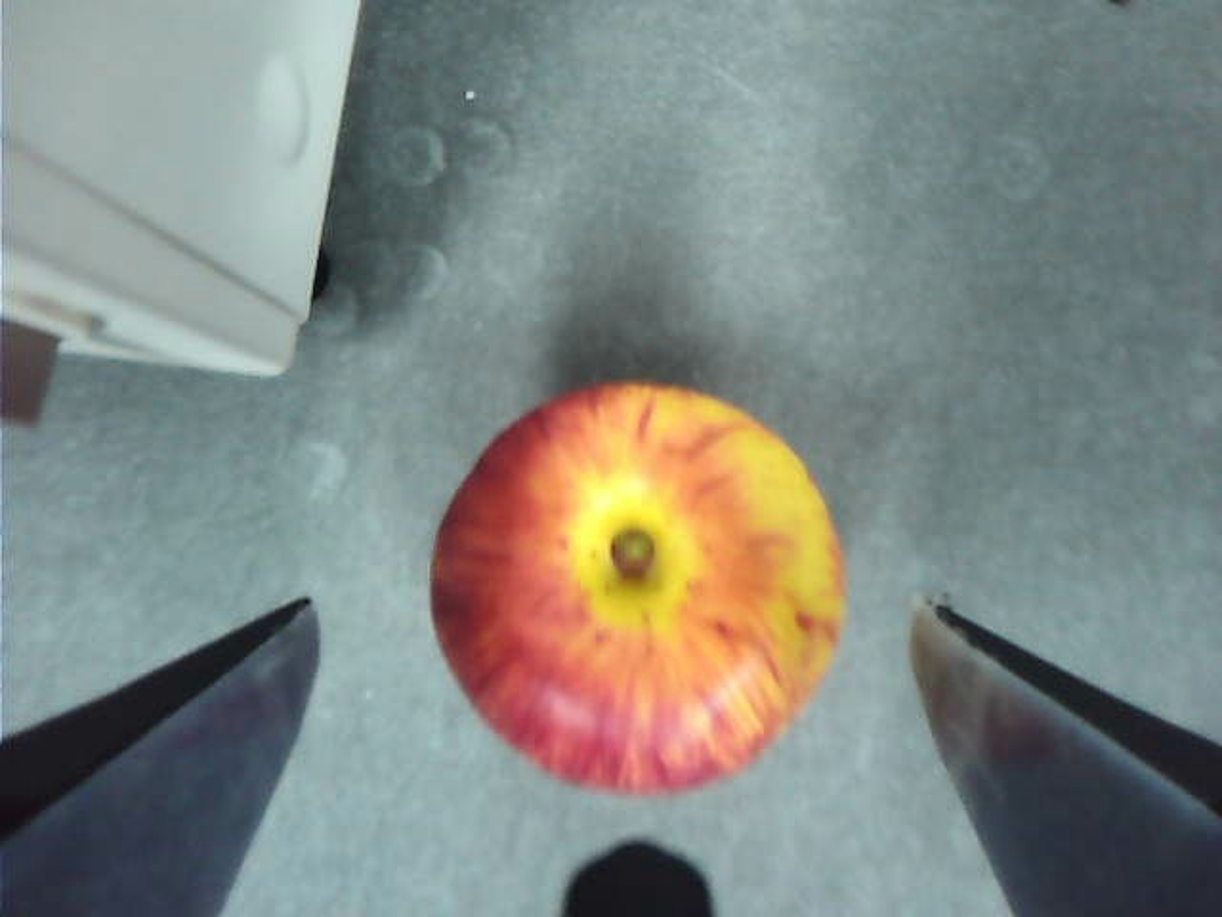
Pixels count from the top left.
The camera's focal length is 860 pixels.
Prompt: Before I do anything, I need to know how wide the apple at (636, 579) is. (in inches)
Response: 2.8 inches

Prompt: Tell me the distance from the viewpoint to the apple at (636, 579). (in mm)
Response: 145 millimeters

